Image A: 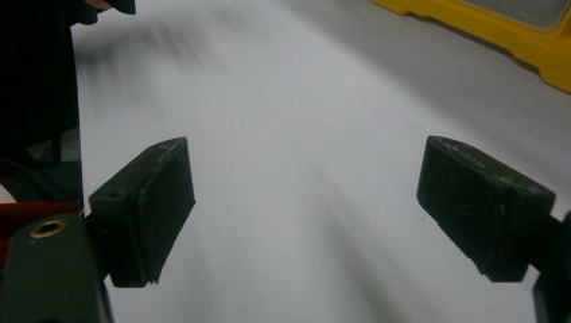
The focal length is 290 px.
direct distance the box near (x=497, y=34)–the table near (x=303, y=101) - 155 millimeters
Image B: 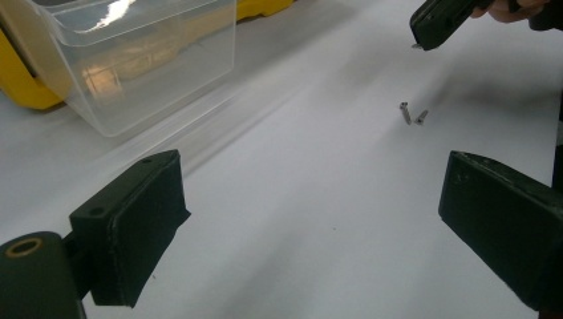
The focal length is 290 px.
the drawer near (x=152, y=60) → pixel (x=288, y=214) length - 128 millimeters
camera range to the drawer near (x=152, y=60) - 174 millimeters
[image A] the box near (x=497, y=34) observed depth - 220 millimeters
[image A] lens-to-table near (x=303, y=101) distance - 241 millimeters
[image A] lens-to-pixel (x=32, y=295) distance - 50 millimeters
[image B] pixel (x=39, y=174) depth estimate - 184 millimeters
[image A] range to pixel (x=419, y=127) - 198 millimeters
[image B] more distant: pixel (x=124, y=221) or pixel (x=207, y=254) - Pixel (x=207, y=254)
